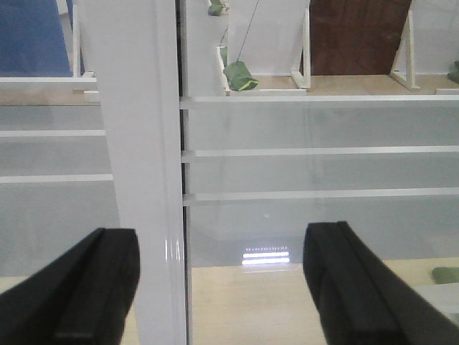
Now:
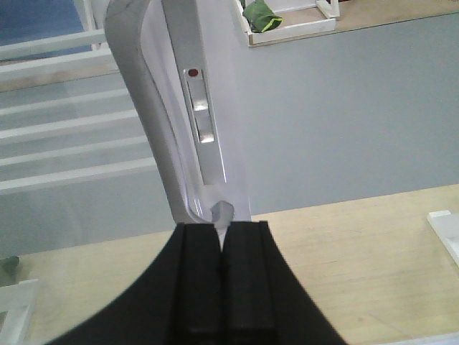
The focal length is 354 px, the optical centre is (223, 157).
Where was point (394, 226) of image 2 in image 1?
hidden
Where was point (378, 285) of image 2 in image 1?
out of view
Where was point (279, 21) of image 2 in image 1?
[255, 84]
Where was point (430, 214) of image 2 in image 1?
hidden
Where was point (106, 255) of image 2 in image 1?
hidden
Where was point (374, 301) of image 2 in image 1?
out of view
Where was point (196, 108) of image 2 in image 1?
moved
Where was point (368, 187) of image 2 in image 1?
hidden
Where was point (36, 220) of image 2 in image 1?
out of view
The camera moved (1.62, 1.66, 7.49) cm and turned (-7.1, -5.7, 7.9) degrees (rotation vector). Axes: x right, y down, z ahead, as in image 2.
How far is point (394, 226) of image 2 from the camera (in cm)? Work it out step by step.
Same point in image 1: hidden, so can't triangulate
Depth by eye ≈ 122.2 cm
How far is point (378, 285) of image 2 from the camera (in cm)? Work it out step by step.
Same point in image 1: out of view, so can't triangulate
Depth by eye ≈ 107.7 cm
